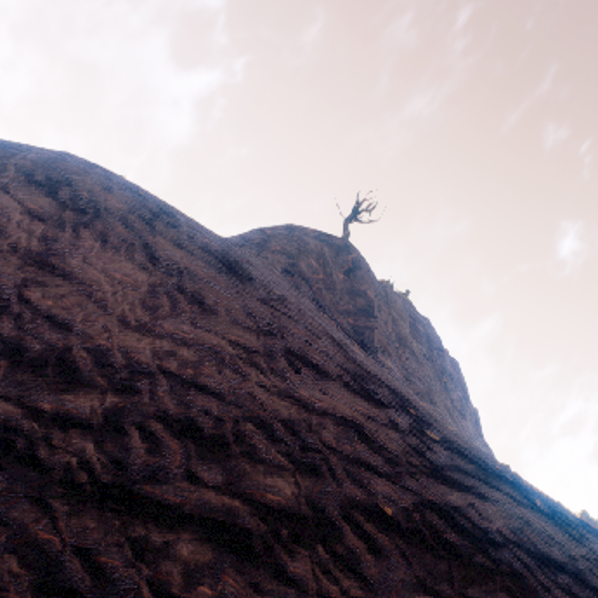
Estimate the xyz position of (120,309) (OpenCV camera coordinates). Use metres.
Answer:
(-3.45, 0.28, 11.13)

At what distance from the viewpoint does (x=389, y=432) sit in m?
10.0

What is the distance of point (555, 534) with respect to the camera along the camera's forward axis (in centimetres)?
850

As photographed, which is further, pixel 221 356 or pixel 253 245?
pixel 253 245

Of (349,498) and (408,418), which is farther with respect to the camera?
(408,418)

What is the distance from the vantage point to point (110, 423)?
7.43 m

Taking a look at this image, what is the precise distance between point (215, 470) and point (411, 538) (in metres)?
2.68

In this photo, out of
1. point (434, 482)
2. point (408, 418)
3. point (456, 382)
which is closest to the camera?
point (434, 482)

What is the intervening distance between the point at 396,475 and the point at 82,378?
498cm

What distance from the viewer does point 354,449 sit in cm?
873

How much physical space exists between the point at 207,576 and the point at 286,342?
24.7 feet

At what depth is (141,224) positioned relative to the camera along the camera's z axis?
51.9 ft

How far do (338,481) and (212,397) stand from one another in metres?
2.54

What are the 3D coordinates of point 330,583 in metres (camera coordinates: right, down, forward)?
(0.33, 3.00, 5.52)

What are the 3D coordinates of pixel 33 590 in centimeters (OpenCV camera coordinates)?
(-211, 235, 438)

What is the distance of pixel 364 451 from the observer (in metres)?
8.80

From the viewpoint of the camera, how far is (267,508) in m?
6.50

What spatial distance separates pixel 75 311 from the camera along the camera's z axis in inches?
413

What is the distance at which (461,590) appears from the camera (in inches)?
239

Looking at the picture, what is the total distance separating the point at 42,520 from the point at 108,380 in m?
3.46

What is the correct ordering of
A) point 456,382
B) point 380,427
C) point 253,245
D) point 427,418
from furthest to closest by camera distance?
point 456,382 > point 253,245 > point 427,418 > point 380,427

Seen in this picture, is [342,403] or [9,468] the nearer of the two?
[9,468]

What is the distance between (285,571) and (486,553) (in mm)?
3155
